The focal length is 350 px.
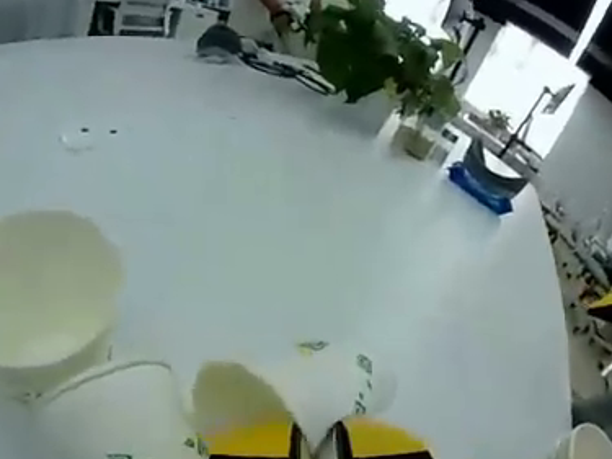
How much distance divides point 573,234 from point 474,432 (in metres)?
4.547

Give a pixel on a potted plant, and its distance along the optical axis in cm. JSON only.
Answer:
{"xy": [372, 44], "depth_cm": 59.1}

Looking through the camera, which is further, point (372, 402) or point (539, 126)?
point (539, 126)

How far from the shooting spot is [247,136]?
46.2cm

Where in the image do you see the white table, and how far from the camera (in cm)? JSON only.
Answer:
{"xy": [193, 177], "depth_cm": 33.1}

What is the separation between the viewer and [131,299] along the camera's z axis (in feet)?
0.642

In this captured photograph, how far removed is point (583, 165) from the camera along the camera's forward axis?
12.825ft

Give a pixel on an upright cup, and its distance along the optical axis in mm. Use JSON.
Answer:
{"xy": [38, 296], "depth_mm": 88}

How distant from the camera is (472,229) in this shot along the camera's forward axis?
54.2 cm

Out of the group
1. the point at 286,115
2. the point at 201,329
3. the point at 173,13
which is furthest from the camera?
the point at 173,13

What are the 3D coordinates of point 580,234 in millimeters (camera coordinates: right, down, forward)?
(3602, -21, 3507)

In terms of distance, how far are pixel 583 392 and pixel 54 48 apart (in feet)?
10.733

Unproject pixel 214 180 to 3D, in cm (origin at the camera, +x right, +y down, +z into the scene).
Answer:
(-9.3, -5.0, 34.1)

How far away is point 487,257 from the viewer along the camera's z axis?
0.480 metres

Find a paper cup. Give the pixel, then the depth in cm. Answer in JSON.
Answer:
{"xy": [317, 386], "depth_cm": 11.3}

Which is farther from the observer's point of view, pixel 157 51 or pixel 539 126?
pixel 539 126

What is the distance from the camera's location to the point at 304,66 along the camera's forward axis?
1.129m

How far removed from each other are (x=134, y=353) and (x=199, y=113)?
385mm

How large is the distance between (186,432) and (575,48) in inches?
218.52

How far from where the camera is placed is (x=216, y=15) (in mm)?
2592

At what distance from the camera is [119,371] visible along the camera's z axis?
9.9 cm
